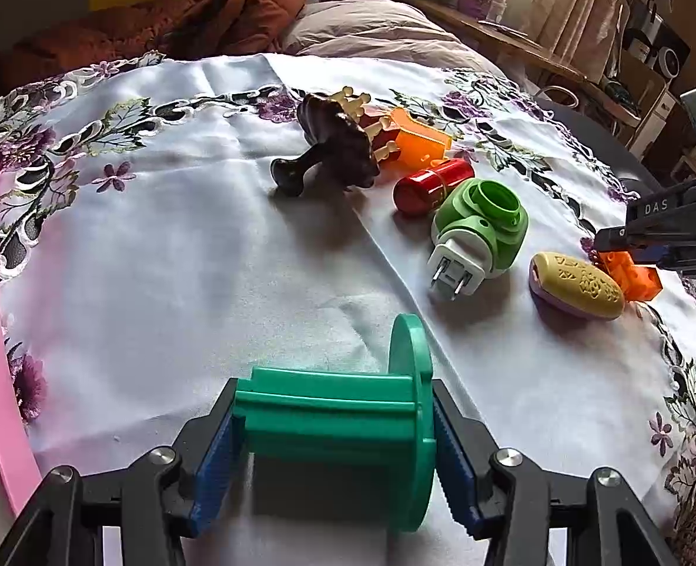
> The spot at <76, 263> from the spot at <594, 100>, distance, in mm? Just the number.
1907
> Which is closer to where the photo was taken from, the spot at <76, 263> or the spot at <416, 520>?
spot at <416, 520>
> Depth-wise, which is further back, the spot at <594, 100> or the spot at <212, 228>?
spot at <594, 100>
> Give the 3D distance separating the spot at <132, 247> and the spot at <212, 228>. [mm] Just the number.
42
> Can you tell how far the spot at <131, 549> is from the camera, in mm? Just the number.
41
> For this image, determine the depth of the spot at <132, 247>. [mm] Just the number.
151
